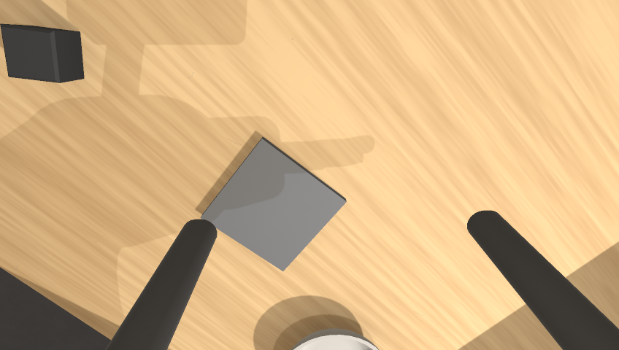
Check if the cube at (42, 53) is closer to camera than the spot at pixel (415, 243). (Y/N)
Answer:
Y.
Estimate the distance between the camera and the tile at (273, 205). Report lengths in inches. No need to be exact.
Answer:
10 inches.
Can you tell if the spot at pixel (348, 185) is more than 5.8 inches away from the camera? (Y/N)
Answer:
Y.
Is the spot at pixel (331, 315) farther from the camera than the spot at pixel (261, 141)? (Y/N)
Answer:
Y.
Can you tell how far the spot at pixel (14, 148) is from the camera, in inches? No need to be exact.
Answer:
9 inches.
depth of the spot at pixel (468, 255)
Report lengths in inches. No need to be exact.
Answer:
11 inches.
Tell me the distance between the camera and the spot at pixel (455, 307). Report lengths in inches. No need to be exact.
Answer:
11 inches.
